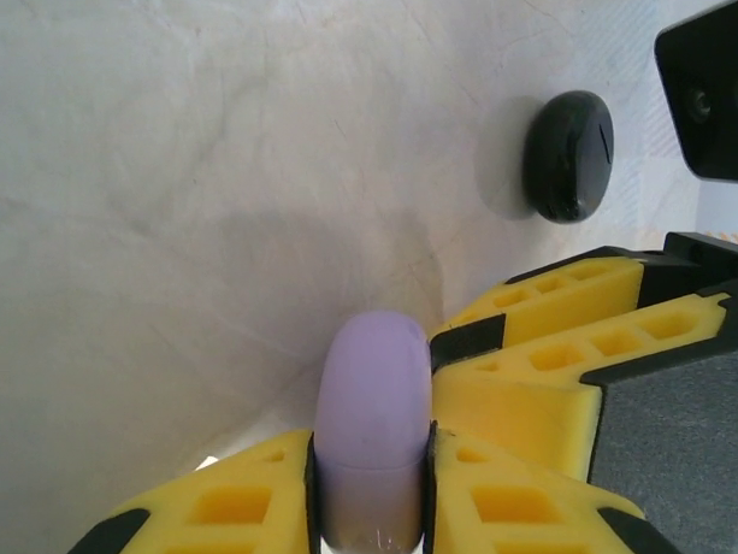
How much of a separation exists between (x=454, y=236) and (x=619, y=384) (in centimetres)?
7.3

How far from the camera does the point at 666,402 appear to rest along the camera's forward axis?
86mm

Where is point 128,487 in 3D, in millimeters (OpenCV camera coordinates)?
(-42, 37, 82)

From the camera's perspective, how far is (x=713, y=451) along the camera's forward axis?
0.09 m

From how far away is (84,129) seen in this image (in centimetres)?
6.9

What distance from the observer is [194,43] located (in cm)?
7.9

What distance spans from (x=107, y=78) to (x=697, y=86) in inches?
5.29

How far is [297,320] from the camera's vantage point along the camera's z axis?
0.346 feet

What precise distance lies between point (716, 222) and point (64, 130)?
65.8 centimetres

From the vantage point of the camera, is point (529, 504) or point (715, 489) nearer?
point (529, 504)

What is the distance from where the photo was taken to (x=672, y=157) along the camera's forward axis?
1.198 feet

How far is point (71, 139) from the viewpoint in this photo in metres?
0.07

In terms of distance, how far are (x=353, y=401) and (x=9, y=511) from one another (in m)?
0.05

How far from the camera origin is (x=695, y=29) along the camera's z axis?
114mm

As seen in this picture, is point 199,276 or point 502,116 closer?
point 199,276

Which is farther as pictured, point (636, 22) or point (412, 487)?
point (636, 22)

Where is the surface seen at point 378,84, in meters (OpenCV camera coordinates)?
(0.002, -0.046, 0.113)

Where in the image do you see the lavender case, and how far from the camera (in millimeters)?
(372, 387), 77 millimeters

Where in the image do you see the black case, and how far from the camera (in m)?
(568, 157), 0.163 m
